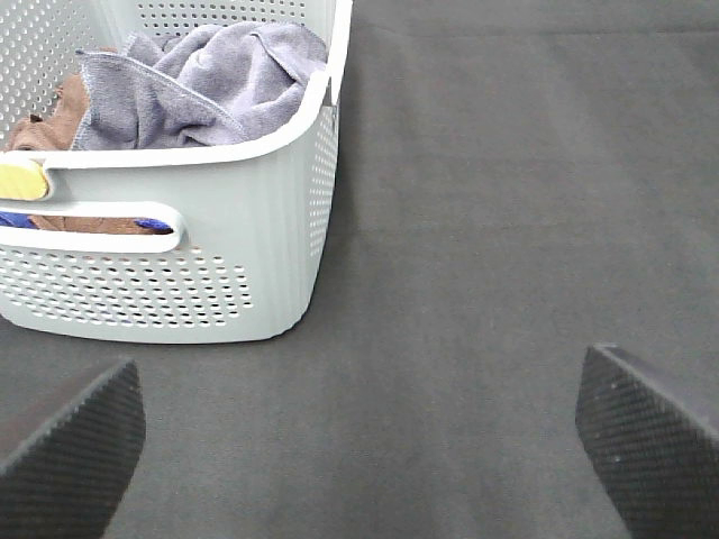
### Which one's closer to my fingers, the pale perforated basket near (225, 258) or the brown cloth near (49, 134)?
The pale perforated basket

